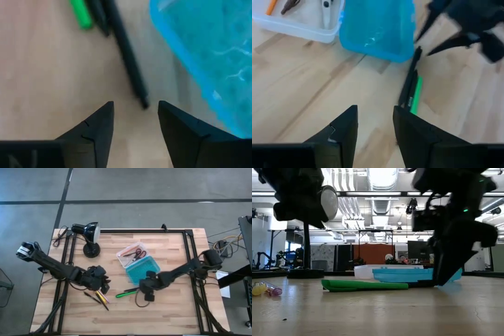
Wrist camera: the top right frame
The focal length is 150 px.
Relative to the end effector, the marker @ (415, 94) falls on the right.
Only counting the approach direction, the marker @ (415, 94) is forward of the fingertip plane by 150 mm.
